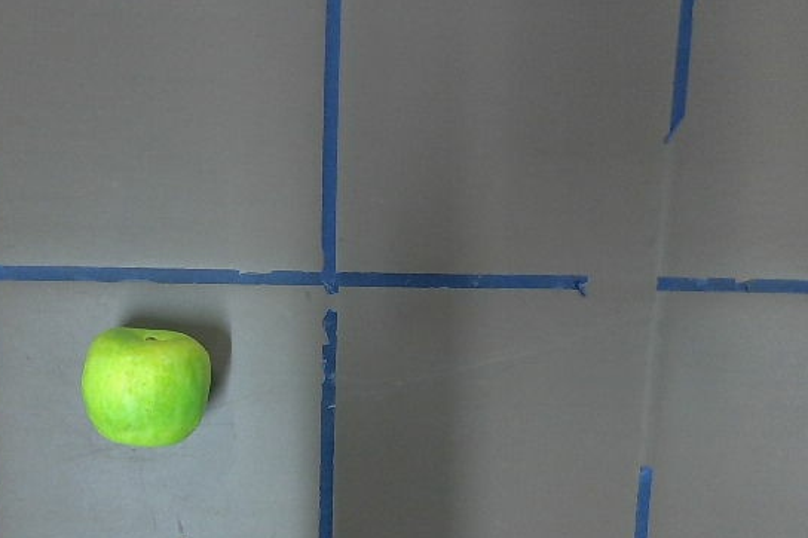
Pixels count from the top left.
Q1. the apple broader than 45mm
A1. Yes

Q2. Please report the distance between the lens and the apple.
A2. About 411mm

